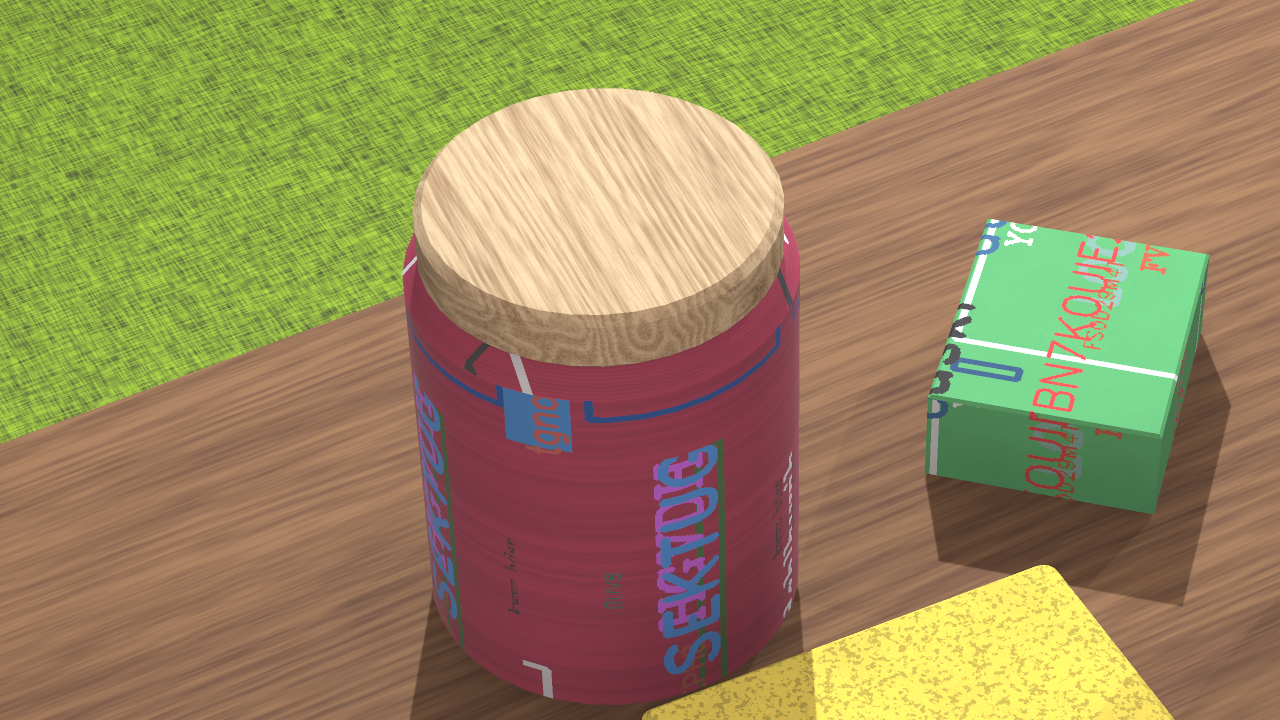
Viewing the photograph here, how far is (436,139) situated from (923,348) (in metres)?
1.51

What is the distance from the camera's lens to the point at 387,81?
2.45 m

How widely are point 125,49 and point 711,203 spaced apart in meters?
1.77

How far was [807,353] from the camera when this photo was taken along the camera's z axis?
35.91 inches

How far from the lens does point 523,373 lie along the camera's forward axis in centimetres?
75.2

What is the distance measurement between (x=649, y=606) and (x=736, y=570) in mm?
22

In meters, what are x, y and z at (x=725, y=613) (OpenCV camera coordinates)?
(0.020, 0.059, 0.807)

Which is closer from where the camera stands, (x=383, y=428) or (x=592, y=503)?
(x=592, y=503)

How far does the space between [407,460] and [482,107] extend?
1553 mm

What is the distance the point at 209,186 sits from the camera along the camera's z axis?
7.773ft

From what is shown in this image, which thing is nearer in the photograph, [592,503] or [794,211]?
[592,503]

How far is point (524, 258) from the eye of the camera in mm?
754

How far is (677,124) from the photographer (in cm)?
78.7

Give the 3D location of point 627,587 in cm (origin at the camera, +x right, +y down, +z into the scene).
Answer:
(-0.3, 5.2, 78.8)

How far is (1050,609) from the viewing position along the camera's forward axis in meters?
0.79

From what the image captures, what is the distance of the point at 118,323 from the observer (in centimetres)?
226.8

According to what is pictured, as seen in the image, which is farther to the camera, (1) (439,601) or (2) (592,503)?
(1) (439,601)
